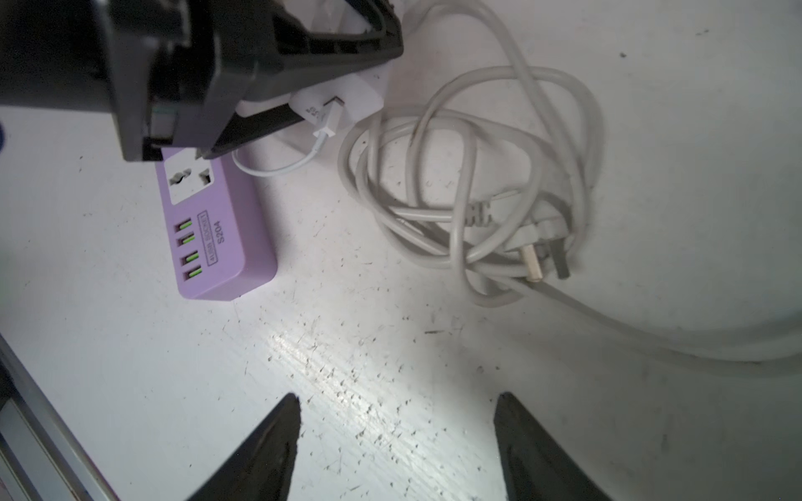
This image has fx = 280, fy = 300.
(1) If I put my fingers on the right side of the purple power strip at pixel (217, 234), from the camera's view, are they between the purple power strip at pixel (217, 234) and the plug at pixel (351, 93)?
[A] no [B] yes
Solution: B
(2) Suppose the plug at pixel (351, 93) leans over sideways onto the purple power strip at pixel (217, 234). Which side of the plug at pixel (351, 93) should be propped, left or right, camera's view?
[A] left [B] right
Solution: A
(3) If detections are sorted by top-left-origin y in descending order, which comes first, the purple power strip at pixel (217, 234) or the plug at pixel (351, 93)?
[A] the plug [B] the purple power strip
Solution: B
